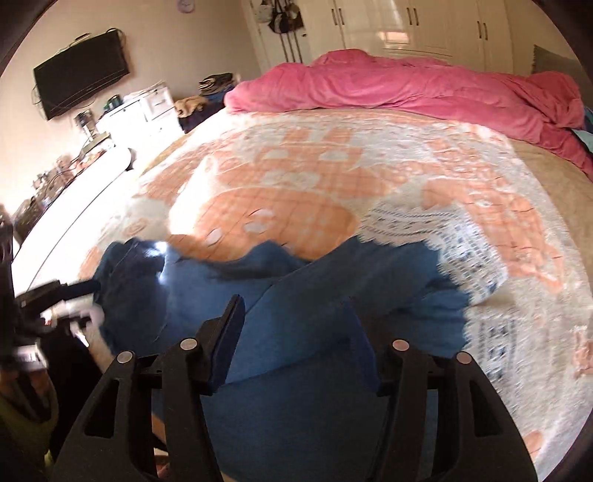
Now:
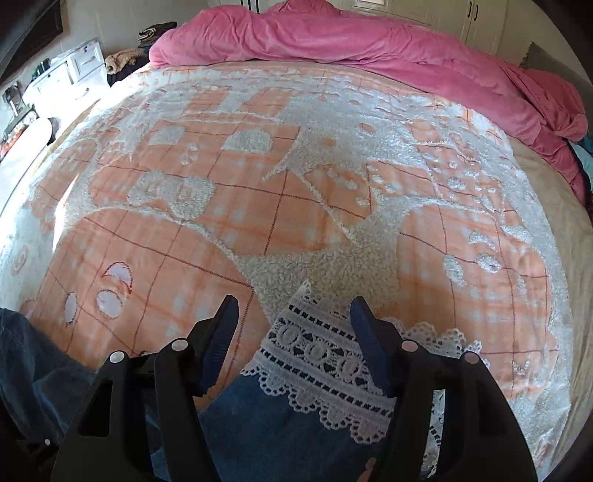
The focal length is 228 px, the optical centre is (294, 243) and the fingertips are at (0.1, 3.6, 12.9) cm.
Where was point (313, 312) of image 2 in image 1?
[382, 208]
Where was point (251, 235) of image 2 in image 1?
[346, 192]
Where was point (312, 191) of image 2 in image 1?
[374, 174]
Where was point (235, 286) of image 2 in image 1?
[341, 210]
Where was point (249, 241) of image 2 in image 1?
[345, 194]
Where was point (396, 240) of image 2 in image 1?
[421, 192]
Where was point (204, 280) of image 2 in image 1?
[323, 209]
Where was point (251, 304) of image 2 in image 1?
[350, 215]
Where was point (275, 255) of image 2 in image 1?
[360, 198]
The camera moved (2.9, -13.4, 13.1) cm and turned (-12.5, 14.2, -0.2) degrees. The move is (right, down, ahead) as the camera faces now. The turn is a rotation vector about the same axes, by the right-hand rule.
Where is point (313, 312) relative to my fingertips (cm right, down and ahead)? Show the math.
Match in image 1: (382, 208)
Lens distortion: small
Corrected for the turn = (382, 208) rotated by (12.5, -14.2, 0.2) degrees = (325, 158)
Parallax in y = 158 - 312 = -154 px
Pixels from centre = 158 - 243 = -85 px
Depth = (focal length × move down - pixels from centre × move ahead) / parallax = (228 × (-13.4) - (-85) × 13.1) / (-154) = (-3055.2 - (-1113.5)) / (-154) = -1941.7 / (-154) = 12.6 cm
Right of the camera = (x - centre x) × depth / focal length = (313 - 294) × 12.6 / 228 = 1.1 cm
Down from the camera = (y - centre y) × depth / focal length = (312 - 243) × 12.6 / 228 = 3.8 cm
Offset = (right, down, depth) - fingertips = (1.1, 3.8, 12.6) - (0.1, 3.6, 12.9) = (1.0, 0.2, -0.3) cm
Between the fingers? yes
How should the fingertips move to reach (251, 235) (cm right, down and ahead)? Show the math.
Match in image 1: (346, 192)
Lens distortion: small
Corrected for the turn = (346, 192) rotated by (12.5, -14.2, 0.2) degrees = (290, 138)
Parallax in y = 138 - 235 = -97 px
Pixels from centre = 138 - 243 = -105 px
Depth = (focal length × move down - pixels from centre × move ahead) / parallax = (228 × (-13.4) - (-105) × 13.1) / (-97) = (-3055.2 - (-1375.5)) / (-97) = -1679.7 / (-97) = 17.3 cm
Right of the camera = (x - centre x) × depth / focal length = (251 - 294) × 17.3 / 228 = -3.3 cm
Down from the camera = (y - centre y) × depth / focal length = (235 - 243) × 17.3 / 228 = -0.6 cm
Offset = (right, down, depth) - fingertips = (-3.3, -0.6, 17.3) - (0.1, 3.6, 12.9) = (-3.4, -4.2, 4.4) cm
Between the fingers? no
